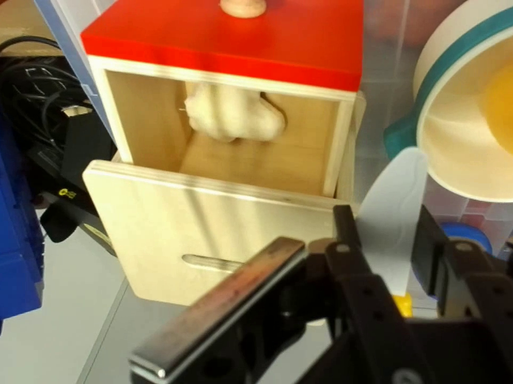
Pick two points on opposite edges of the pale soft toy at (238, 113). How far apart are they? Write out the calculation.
Real size ≈ 6.3 cm
Edges: (186, 109), (284, 118)
Apparent size = √((284 - 186)² + (118 - 109)²) = 98 px
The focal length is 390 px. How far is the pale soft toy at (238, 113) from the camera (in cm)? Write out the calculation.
Distance = focal length · real size / apparent size = 390 · 6.3 / 98 = 25.1 cm
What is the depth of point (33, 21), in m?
0.49
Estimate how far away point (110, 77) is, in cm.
18.0
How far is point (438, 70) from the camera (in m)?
0.20
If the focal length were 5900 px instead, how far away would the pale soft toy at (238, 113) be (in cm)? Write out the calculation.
Distance = focal length · real size / apparent size = 5900 · 6.3 / 98 = 379.3 cm
